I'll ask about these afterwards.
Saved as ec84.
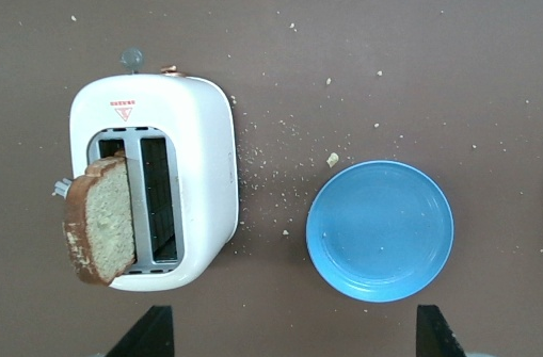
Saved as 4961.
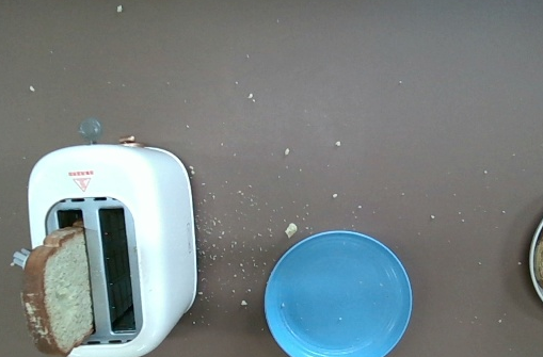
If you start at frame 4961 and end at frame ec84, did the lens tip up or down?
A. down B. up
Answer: A.
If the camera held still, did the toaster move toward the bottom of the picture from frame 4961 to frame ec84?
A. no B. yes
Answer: A.
